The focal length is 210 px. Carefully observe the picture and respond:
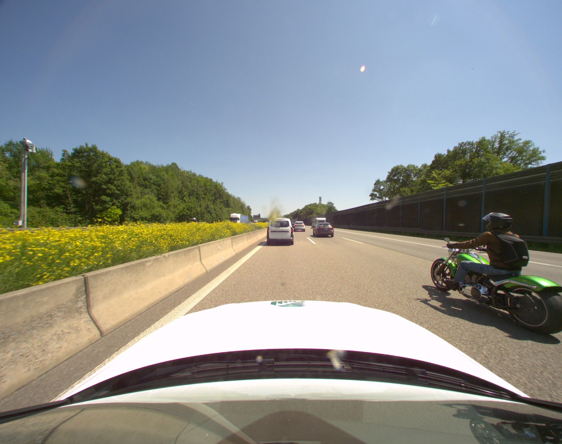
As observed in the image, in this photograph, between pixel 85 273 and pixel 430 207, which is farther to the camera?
pixel 430 207

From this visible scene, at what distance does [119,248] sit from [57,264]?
888mm

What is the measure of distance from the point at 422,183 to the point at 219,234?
184 feet

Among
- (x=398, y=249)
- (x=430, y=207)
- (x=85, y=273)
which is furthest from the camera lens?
(x=430, y=207)

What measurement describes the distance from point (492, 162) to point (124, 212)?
66.8 metres

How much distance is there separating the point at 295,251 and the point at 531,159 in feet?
199

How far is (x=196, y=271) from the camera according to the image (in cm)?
572

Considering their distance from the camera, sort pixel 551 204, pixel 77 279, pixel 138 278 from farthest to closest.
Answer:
pixel 551 204, pixel 138 278, pixel 77 279

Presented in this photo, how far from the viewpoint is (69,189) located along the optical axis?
28776 millimetres

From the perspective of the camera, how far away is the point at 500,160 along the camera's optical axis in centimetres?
4125

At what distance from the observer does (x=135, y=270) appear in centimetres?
367

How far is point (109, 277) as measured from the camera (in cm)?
314

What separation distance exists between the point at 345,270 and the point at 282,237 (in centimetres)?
682

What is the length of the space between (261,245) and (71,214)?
103ft

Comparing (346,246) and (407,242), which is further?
(407,242)

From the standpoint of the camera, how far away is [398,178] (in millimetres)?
65493

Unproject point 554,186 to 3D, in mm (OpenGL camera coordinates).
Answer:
(15529, 1943, -12125)

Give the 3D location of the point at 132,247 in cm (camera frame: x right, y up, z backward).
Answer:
(-287, -50, -396)

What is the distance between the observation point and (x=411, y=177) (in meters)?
70.3

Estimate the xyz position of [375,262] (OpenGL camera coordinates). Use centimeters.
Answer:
(330, -152, -769)

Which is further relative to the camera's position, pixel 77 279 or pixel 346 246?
pixel 346 246

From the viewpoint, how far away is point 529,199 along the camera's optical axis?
1331cm

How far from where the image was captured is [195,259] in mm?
5934
